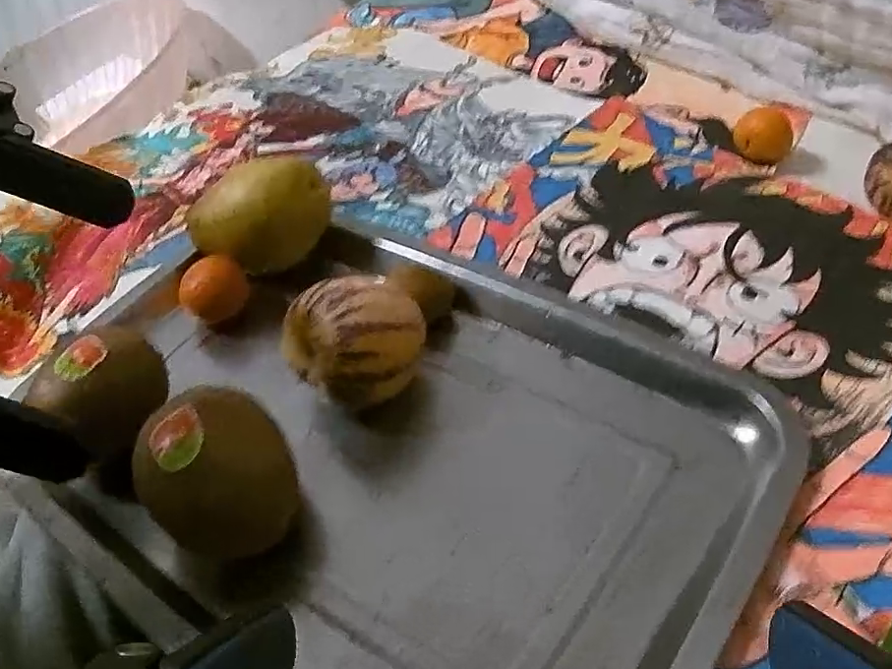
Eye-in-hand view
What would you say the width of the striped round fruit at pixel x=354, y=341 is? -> 5.4 centimetres.
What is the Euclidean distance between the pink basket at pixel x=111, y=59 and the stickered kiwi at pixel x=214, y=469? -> 118.0 centimetres.
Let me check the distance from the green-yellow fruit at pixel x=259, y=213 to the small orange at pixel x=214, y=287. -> 3.9 centimetres.
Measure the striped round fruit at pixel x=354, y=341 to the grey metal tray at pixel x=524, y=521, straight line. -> 8.7 centimetres.
